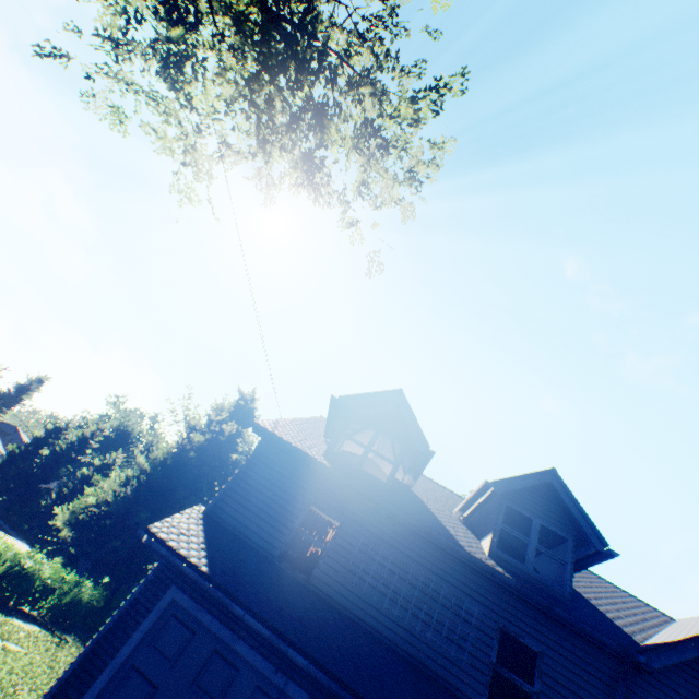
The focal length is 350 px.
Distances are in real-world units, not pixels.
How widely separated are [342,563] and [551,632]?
4885 mm

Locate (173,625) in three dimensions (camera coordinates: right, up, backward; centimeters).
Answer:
(-356, -556, -705)

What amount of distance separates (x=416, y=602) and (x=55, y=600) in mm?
21221

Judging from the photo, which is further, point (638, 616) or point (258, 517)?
point (638, 616)

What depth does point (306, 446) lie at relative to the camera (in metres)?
10.3

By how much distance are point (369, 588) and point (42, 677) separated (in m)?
8.58

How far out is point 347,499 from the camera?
9219 millimetres

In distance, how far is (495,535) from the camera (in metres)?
9.31

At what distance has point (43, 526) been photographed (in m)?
40.4

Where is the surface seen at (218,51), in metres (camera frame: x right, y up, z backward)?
(-4.18, 9.53, -11.19)

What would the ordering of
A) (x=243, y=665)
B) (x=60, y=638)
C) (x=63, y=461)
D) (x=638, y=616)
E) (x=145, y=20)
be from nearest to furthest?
(x=243, y=665) < (x=145, y=20) < (x=638, y=616) < (x=60, y=638) < (x=63, y=461)

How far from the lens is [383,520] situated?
8984 millimetres

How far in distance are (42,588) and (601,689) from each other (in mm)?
22346

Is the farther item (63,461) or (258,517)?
(63,461)

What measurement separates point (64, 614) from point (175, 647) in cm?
1958

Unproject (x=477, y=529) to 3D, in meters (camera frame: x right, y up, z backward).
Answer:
(3.90, -5.45, -10.61)

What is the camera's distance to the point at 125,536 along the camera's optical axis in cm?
3155

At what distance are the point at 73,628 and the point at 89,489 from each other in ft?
58.6

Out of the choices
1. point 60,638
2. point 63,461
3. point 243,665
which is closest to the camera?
point 243,665

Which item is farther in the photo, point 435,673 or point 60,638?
point 60,638

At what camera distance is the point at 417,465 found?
1076 centimetres

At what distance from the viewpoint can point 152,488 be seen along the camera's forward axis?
35.2 metres

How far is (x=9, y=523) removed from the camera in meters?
37.0
